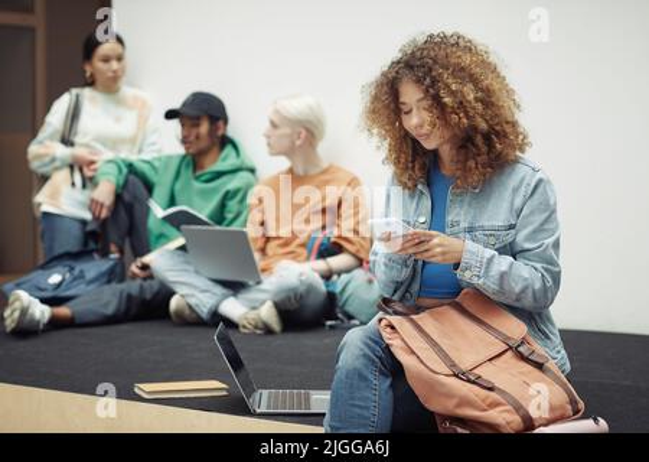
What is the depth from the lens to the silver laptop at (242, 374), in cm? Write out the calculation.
Edges: (214, 341), (325, 412)
Physical size across the line of sight ≈ 29.8 cm
Size in pixels = √((325 − 214)² + (412 − 341)²) = 132 px
Focal length ≈ 1020 px
Depth = focal length × physical size ÷ size in pixels = 1020 × 29.8 ÷ 132 = 230.3 cm
